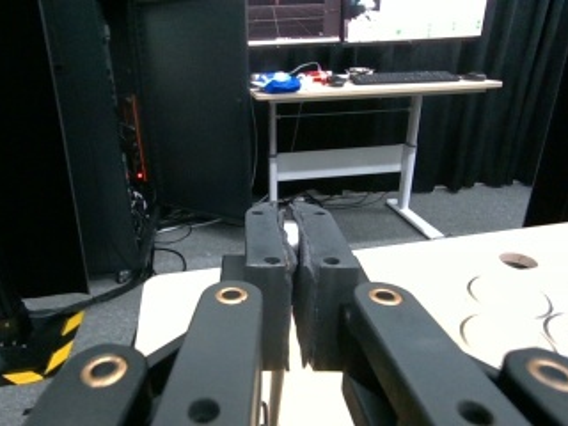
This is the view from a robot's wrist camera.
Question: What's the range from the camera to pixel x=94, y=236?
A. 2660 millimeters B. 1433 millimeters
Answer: B

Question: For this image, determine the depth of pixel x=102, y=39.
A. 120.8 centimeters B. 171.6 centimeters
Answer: A

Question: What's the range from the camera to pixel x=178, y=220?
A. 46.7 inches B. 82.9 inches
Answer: B

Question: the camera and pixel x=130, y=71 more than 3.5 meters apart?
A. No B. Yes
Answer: A

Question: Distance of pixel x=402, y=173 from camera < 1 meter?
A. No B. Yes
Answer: A

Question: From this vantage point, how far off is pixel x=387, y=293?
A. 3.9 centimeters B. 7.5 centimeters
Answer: B

